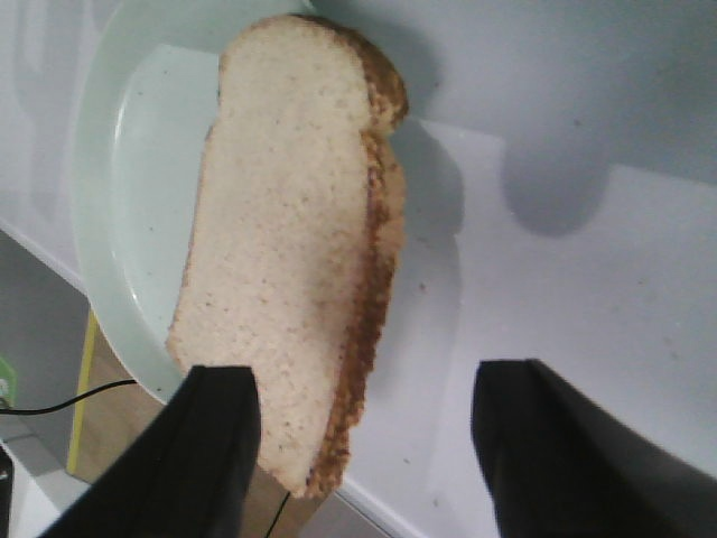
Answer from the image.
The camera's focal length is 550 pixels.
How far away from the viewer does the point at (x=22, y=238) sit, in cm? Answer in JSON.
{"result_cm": 37.1}
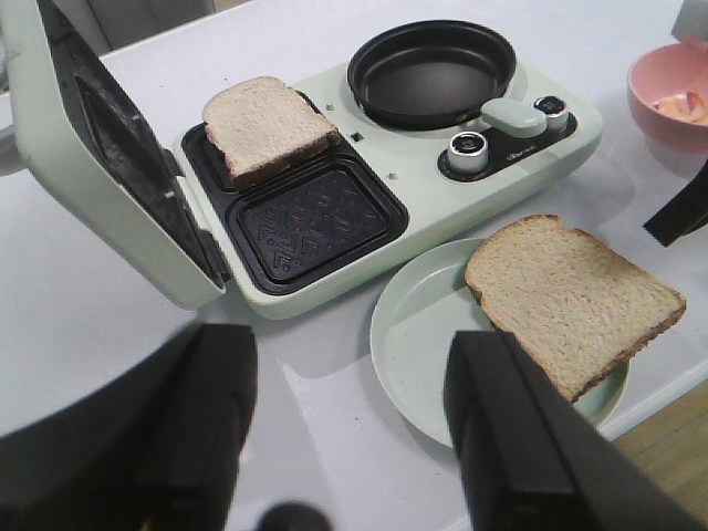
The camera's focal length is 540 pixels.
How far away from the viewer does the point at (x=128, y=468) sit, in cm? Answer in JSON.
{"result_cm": 7.3}
